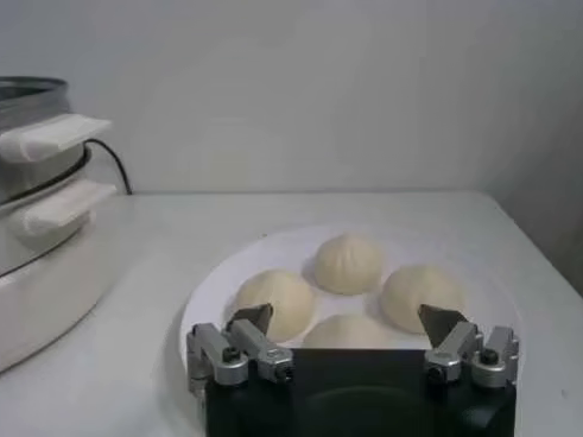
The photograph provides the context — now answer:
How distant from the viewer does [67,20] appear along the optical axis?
592 mm

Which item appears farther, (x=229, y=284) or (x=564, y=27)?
(x=564, y=27)

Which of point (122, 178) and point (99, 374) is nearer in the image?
point (99, 374)

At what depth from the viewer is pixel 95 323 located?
422 millimetres

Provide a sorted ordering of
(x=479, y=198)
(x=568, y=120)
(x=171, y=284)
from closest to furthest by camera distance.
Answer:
(x=171, y=284)
(x=568, y=120)
(x=479, y=198)

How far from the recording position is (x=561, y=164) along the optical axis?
1.920 ft

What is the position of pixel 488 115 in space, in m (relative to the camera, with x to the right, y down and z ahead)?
(0.300, -0.157, 0.565)

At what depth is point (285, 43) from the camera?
554 mm

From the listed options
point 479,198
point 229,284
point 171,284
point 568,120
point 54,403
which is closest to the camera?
point 54,403

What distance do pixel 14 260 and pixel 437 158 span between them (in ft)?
1.789

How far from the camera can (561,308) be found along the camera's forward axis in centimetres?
40.8

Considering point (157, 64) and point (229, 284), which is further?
point (157, 64)

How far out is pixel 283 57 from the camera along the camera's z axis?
562 millimetres

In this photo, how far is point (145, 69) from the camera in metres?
0.601

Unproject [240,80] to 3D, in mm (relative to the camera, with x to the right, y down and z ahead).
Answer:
(-74, -205, 586)

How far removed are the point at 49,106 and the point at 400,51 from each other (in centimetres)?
43.1

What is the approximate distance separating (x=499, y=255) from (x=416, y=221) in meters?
0.131

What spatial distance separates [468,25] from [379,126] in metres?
0.182

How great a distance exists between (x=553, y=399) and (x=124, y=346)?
1.308 ft

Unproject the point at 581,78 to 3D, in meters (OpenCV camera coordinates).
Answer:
(0.423, -0.204, 0.527)

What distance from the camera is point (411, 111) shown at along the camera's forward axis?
574mm

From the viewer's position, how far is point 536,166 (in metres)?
0.592

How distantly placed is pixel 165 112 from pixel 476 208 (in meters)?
0.531
